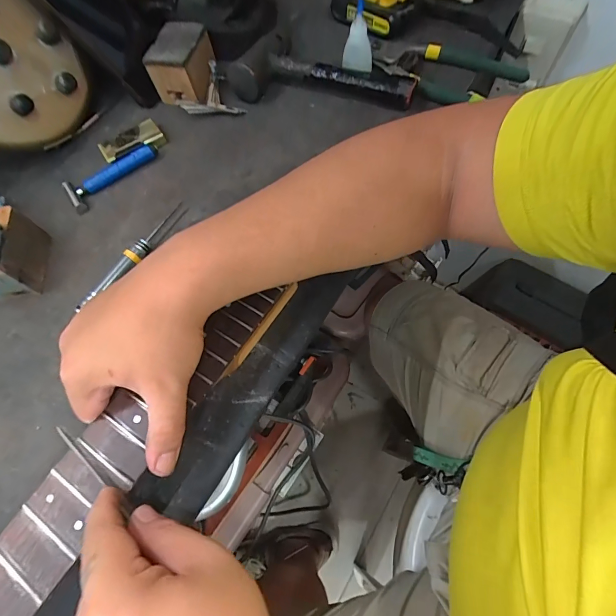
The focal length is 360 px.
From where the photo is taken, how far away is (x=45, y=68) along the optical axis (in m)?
0.389

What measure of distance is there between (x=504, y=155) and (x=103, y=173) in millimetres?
385

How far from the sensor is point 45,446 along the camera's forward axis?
29.2 cm

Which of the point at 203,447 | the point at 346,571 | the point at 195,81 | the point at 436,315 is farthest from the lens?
the point at 346,571

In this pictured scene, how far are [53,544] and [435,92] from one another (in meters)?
0.528

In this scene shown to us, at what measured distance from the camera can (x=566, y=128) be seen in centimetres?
22.5

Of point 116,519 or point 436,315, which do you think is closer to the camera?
point 116,519

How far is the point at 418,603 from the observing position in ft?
1.326

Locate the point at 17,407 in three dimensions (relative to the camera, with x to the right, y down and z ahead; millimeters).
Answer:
(-248, 85, 308)

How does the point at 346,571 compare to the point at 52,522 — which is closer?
the point at 52,522

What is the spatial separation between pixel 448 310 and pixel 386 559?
679 mm

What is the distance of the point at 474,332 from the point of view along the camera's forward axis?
496 millimetres

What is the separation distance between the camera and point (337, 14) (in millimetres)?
501

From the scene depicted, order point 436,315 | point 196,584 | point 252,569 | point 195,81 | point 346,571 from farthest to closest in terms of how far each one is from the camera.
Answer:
point 346,571 > point 252,569 > point 436,315 > point 195,81 > point 196,584

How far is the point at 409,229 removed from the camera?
0.961 ft

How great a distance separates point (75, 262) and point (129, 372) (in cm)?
19.6

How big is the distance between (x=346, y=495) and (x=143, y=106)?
931 mm

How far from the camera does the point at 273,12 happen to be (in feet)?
1.594

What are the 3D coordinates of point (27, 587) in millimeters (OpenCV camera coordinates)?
(-174, 173, 224)

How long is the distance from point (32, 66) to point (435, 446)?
0.650 metres

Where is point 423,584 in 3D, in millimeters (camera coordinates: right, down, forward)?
(135, 323, 421)

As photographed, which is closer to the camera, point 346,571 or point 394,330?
point 394,330

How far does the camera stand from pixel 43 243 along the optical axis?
1.196 feet
